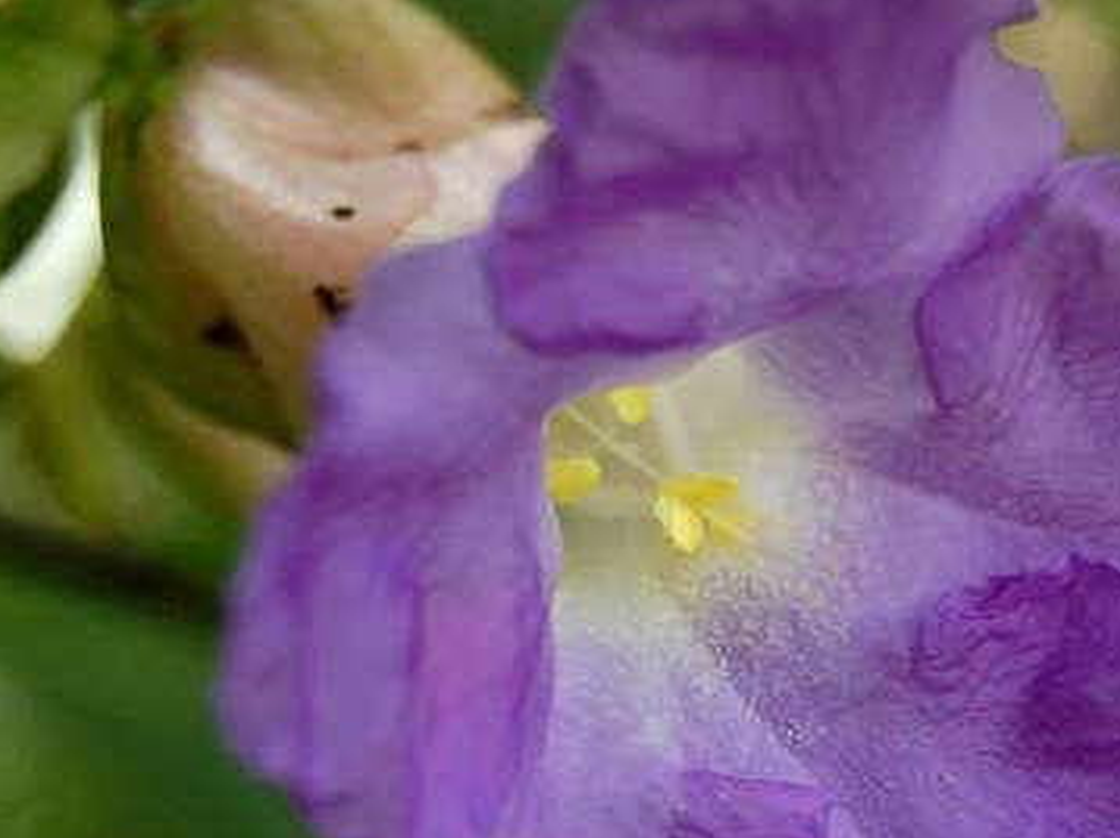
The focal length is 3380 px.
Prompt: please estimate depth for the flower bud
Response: 6.1 in

